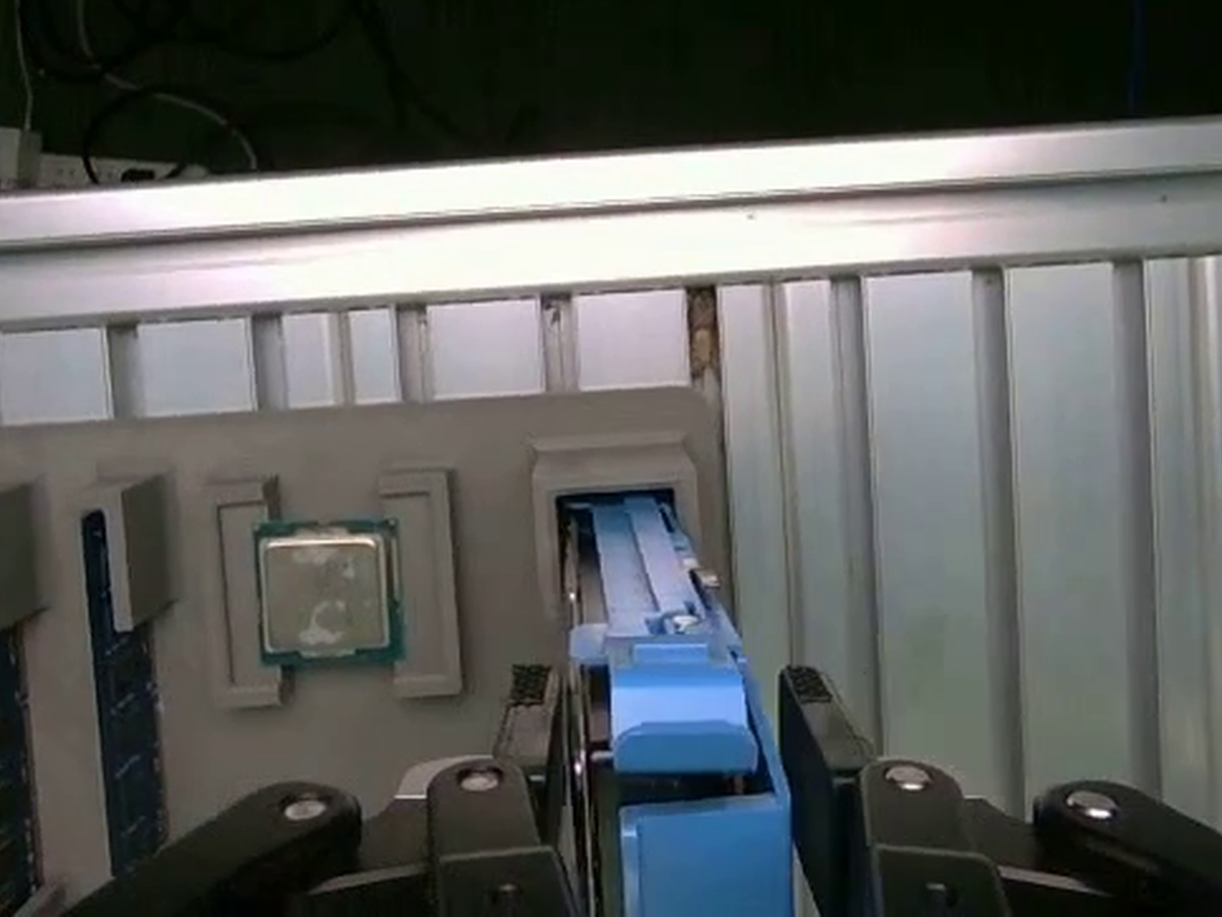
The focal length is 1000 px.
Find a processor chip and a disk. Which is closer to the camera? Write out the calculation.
Processor chip: at (329, 592), depth: about 25.5 cm
Disk: at (672, 716), depth: about 11.9 cm
Comparison: 11.9 < 25.5
Closer: disk
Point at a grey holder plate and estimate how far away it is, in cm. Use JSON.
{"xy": [195, 453], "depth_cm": 26.5}
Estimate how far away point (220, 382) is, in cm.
27.3
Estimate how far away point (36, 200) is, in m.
0.269
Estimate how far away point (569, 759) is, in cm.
13.0
